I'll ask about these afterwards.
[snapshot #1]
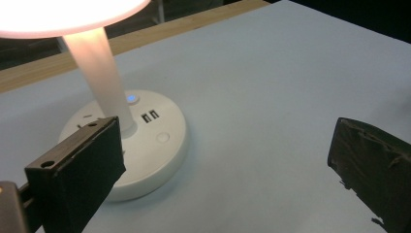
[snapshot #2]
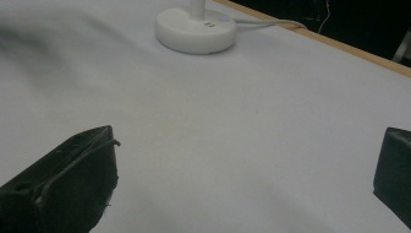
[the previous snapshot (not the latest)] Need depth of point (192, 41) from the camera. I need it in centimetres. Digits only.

36.9

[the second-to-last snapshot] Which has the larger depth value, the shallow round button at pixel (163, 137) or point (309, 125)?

point (309, 125)

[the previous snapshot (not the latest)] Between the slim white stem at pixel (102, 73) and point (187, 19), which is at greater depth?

point (187, 19)

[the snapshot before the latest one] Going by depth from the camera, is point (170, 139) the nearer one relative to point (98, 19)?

no

